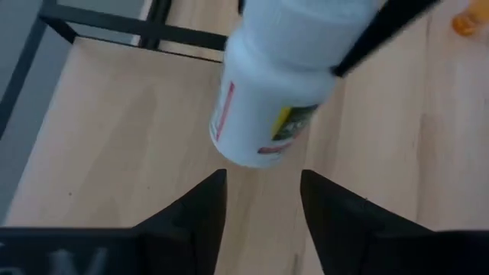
depth of the white cap: 2.9in.
viewer distance to the orange bottle: 13.9in.
the orange bottle height off gripper centerline, wrist view: Up: 3.8in.
sideways alignment to the orange bottle: Right: 12.3in.
side offset from the gripper to the white cap: Right: 0.3in.
the white cap vert. offset from the gripper axis, wrist cam: Up: 2.4in.
